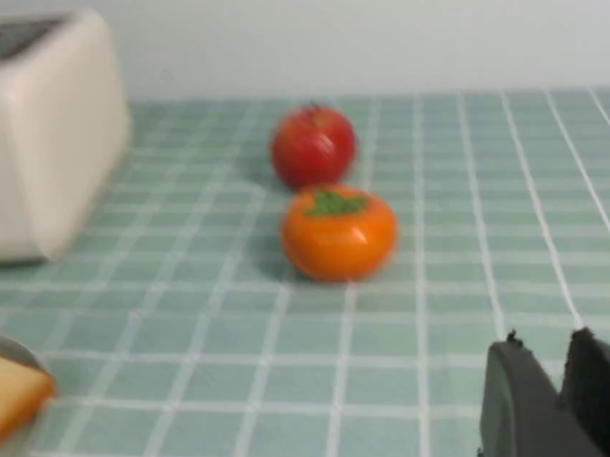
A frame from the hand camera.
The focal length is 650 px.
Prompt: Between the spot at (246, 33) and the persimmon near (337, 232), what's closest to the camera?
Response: The persimmon near (337, 232).

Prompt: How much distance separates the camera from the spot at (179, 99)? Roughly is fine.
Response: 84 centimeters.

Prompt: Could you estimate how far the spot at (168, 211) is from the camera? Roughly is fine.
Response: 60 centimeters.

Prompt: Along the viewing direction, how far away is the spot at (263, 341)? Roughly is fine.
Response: 43 centimeters.

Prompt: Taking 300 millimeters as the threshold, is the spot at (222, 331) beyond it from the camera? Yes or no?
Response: Yes.

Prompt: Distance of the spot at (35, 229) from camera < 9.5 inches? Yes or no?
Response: No.

